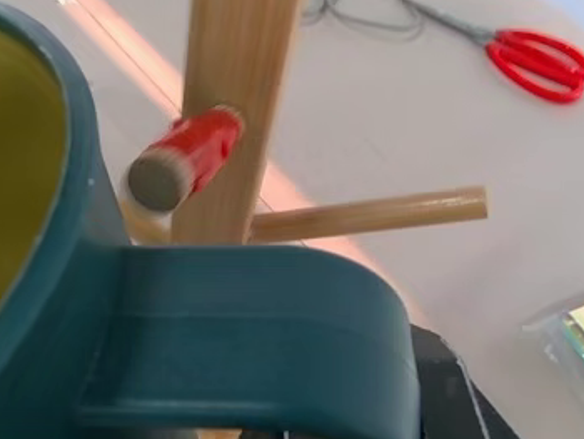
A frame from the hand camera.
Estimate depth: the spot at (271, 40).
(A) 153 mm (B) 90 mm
(A) 153 mm
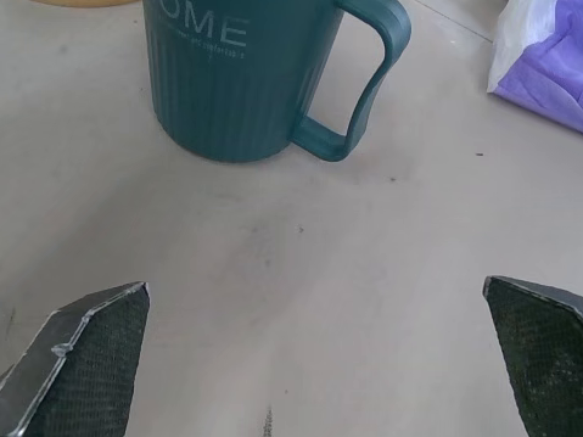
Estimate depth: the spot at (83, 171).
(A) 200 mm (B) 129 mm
(A) 200 mm
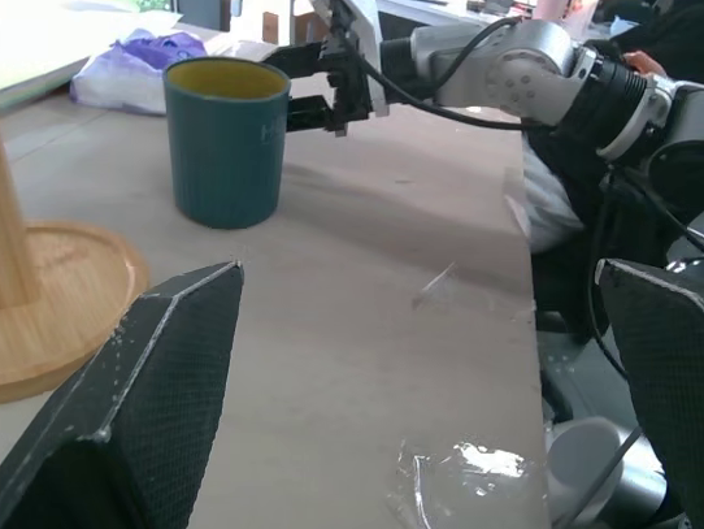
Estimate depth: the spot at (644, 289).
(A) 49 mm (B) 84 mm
(B) 84 mm
